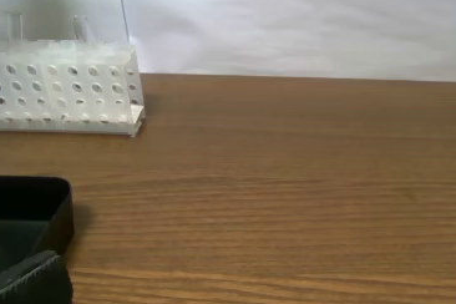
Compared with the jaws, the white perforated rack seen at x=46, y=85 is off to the left.
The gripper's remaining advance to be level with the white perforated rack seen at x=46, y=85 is 32 cm.
